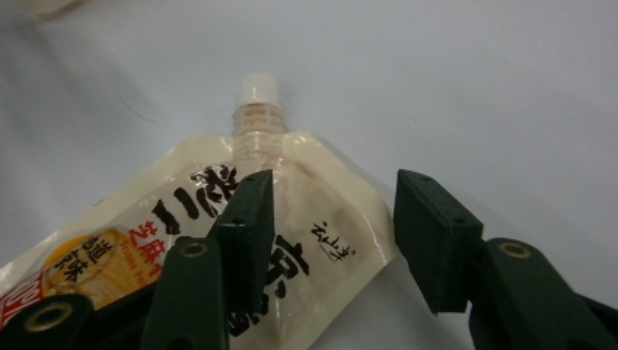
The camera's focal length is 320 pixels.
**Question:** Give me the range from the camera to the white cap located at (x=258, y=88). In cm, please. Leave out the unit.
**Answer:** 13.8

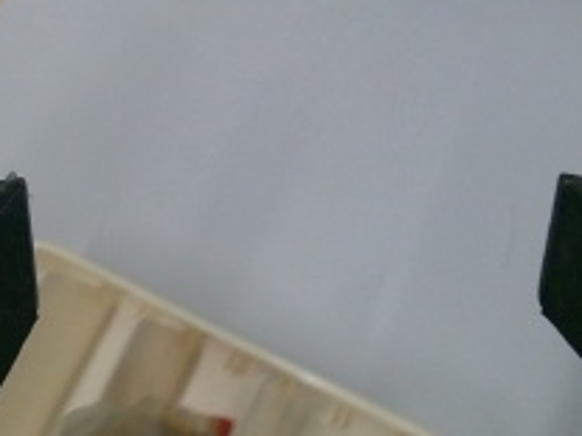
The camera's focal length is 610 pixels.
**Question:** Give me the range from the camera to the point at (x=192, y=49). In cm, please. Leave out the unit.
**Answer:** 34.9

